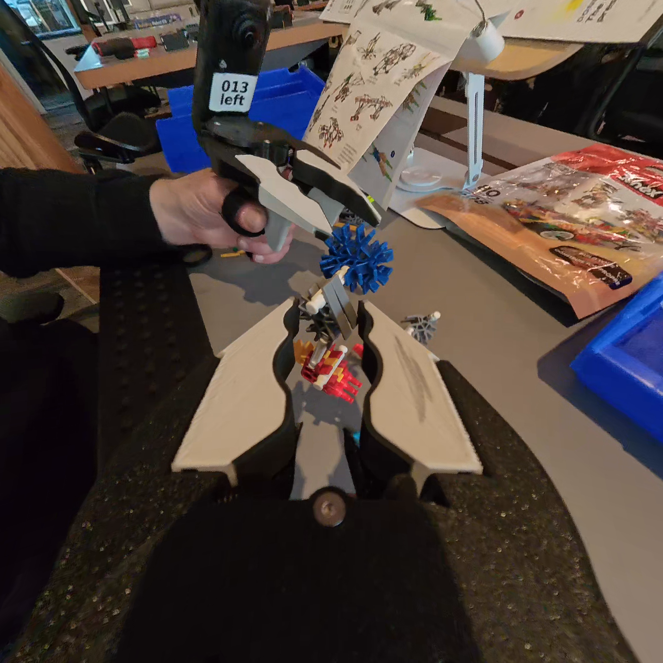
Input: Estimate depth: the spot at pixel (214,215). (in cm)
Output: 26.2 centimetres.
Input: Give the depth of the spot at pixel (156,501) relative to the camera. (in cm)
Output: 5.6 centimetres.
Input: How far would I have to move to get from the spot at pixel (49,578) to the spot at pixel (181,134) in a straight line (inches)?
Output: 22.3 inches.
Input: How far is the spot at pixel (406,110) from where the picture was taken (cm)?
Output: 29.4 centimetres.
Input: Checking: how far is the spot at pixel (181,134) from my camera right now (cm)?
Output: 44.8 centimetres.
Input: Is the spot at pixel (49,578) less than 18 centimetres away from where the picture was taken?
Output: No.
